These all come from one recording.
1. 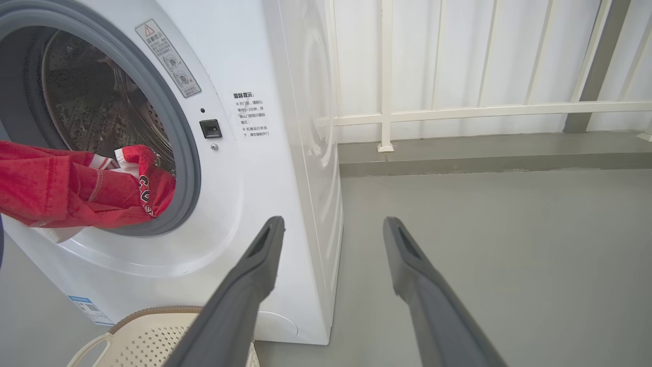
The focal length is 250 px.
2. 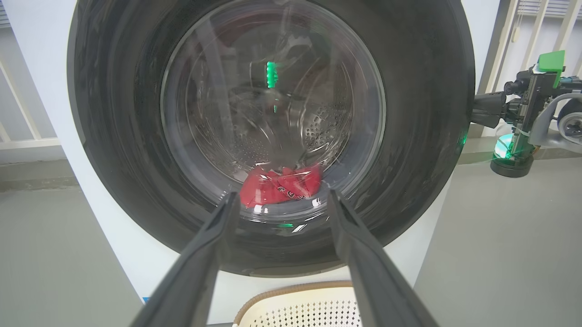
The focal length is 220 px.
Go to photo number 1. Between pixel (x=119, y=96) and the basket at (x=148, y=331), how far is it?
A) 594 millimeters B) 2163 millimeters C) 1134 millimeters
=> A
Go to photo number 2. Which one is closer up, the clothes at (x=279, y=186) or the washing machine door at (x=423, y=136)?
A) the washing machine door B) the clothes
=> A
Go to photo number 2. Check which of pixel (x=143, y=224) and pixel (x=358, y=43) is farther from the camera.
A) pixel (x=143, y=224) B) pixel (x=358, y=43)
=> A
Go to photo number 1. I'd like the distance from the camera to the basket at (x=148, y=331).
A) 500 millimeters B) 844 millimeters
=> A
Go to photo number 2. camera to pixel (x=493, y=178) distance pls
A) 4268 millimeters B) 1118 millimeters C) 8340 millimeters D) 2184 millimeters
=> B
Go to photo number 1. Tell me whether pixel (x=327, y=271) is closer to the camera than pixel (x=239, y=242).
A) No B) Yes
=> A
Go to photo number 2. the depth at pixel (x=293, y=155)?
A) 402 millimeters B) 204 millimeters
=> A
